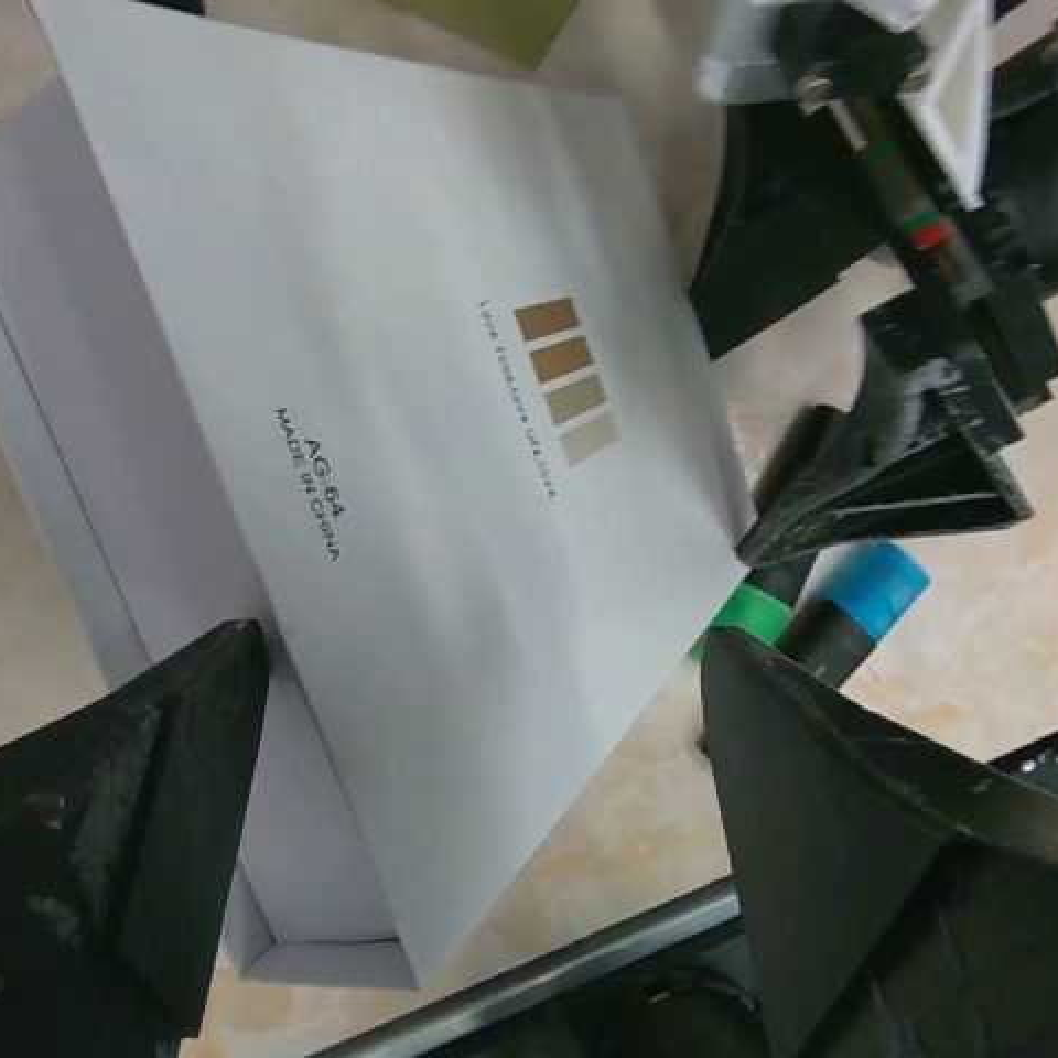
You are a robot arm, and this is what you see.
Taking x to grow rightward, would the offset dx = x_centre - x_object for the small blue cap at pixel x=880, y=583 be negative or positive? Negative.
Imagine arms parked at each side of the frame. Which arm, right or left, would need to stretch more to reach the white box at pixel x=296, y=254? Right.
